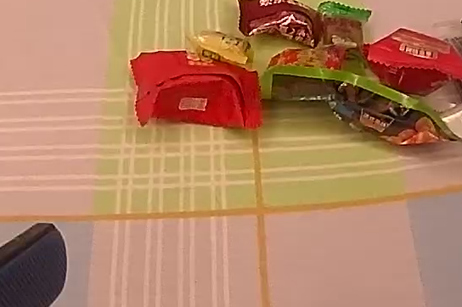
* **the red packet near (177, 89) longest dimension:** 60 mm
* **the red packet near (177, 89) observed depth:** 302 mm
